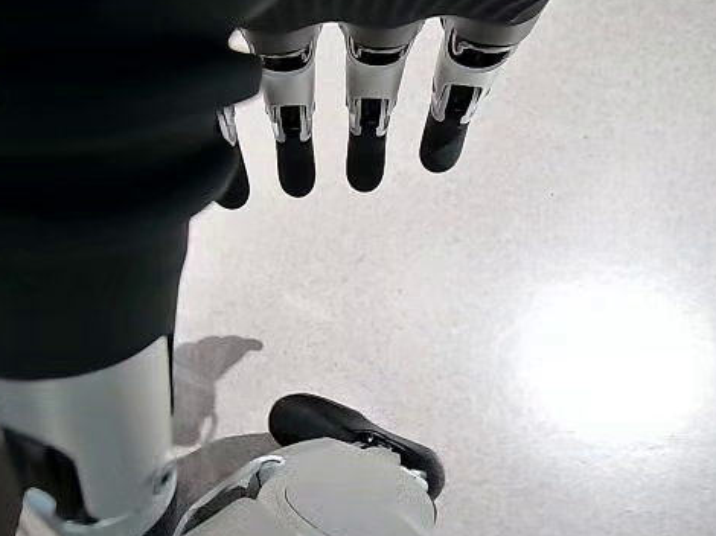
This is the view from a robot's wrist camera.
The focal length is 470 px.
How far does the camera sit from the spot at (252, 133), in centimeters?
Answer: Approx. 66.6 cm.
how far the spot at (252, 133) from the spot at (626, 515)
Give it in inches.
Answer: Approx. 24.8 in.
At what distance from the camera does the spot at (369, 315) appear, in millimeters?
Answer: Approx. 566 mm.
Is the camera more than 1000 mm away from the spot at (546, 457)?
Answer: No.
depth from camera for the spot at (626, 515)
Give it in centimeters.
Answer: Approx. 45.6 cm.
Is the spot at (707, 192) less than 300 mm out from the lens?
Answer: No.
